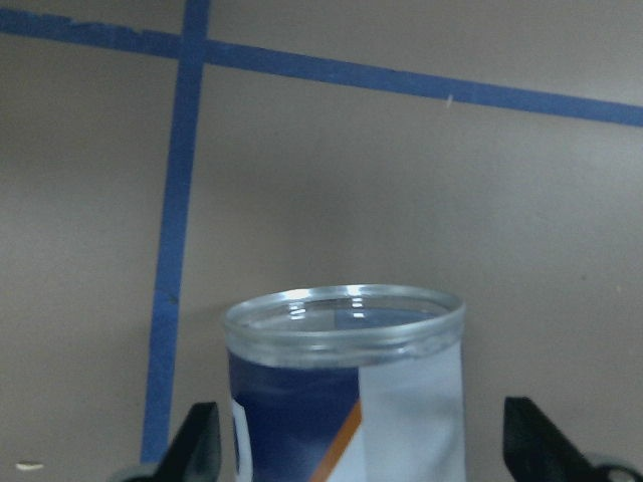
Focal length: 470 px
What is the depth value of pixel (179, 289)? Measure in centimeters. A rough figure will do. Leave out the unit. 19
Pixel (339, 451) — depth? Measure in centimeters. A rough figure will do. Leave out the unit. 17
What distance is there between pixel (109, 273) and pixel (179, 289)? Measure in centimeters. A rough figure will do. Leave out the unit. 3
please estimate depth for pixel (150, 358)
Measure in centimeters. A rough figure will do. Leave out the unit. 19
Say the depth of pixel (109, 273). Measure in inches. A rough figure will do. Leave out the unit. 7
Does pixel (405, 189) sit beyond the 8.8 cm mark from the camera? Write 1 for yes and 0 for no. 1
